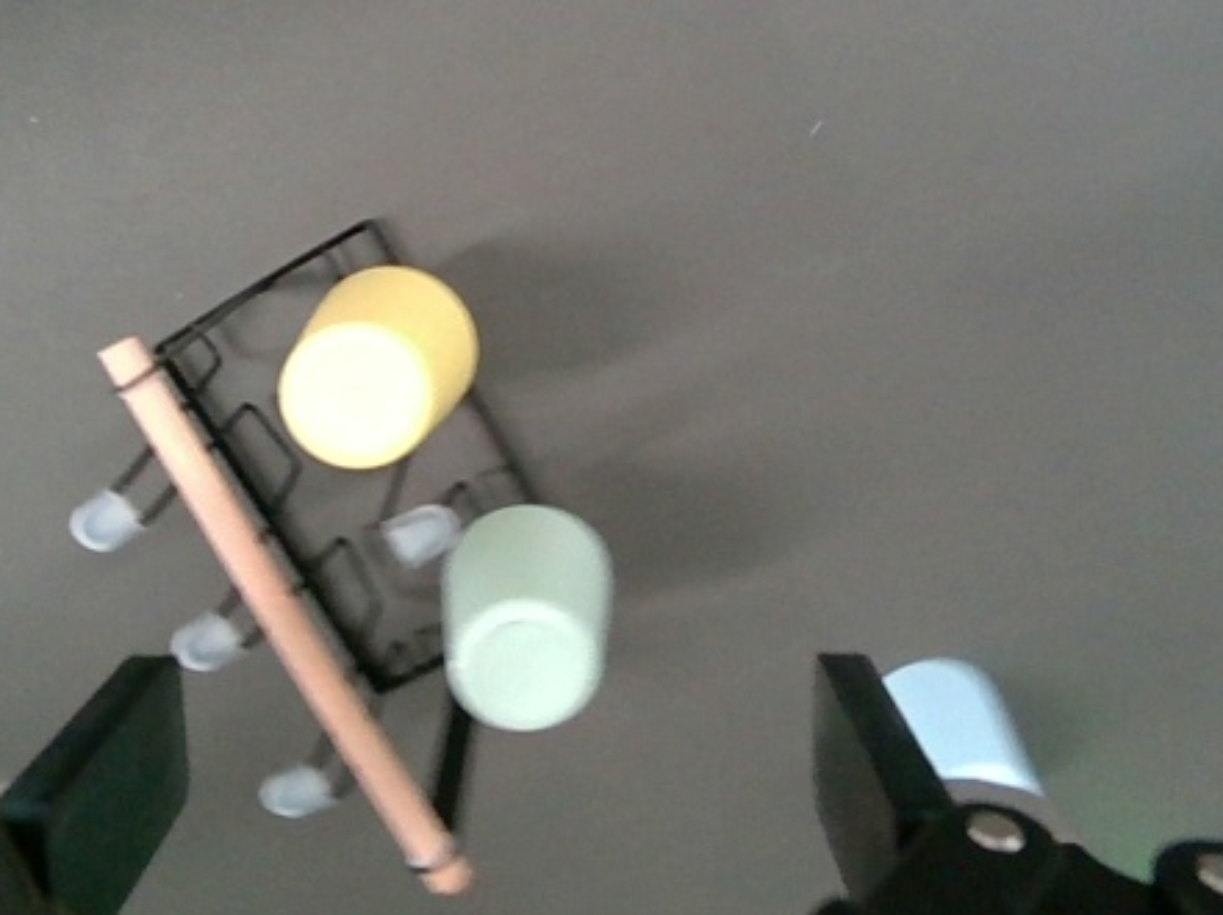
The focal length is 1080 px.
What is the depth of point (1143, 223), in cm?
54.1
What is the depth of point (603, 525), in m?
0.578
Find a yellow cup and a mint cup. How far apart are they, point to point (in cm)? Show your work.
Yellow cup: at (375, 367), depth ≈ 40.6 cm
Mint cup: at (528, 616), depth ≈ 41.9 cm
Gap across the image ≈ 11.4 cm
Depth gap = 41.9 − 40.6 = 1.3 cm
Straight-line distance = √(gap across the image² + depth gap²) = √(11.4² + 1.3²) = 11.5 cm
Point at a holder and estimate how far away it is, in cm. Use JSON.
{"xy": [320, 508], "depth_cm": 57.7}
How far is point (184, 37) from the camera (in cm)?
52.4
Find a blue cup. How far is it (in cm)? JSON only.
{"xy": [955, 725], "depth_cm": 54.3}
